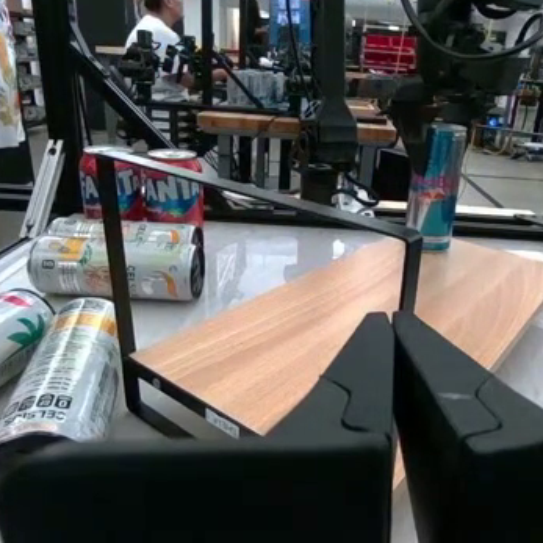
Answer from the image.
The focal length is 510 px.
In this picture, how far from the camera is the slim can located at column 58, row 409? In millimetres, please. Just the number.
270
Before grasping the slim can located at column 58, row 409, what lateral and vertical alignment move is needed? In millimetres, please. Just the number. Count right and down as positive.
(-162, 114)
